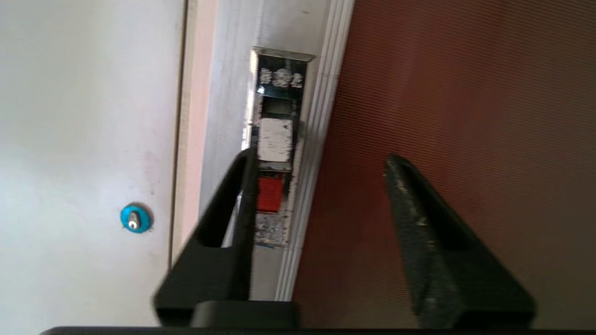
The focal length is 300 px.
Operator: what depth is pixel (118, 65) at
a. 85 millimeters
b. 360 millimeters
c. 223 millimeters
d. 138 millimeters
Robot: b.
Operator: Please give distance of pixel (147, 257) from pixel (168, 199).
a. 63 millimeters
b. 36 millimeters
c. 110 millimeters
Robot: c.
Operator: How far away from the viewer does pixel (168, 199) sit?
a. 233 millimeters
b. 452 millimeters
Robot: b.
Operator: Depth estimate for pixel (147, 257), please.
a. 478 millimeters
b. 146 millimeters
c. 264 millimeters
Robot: a.
